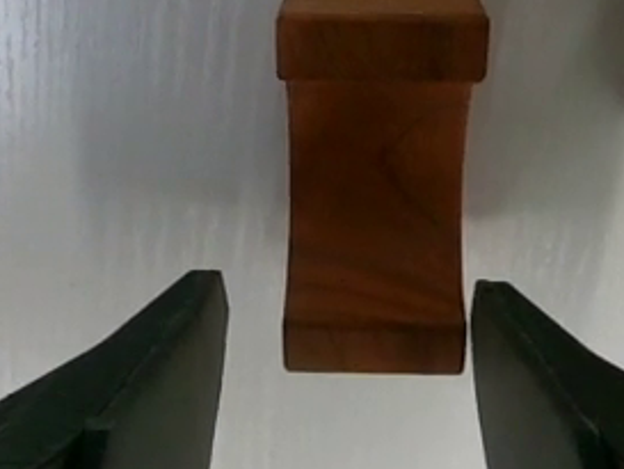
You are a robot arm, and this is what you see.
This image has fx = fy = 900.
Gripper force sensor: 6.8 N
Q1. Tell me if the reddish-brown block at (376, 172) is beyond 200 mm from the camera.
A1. No

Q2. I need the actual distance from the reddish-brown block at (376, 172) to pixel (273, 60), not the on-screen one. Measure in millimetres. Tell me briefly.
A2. It comes to 27 mm.

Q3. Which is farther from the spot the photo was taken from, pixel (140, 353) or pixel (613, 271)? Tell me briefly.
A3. Pixel (613, 271) sits farther back.

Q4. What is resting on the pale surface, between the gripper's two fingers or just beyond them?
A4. A reddish-brown wooden block is resting on the pale surface.

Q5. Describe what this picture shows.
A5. A reddish-brown wooden block lies on a pale, streaky surface, with two dark gripper fingers reaching in from the lower corners.

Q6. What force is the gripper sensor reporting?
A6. 6.8 N

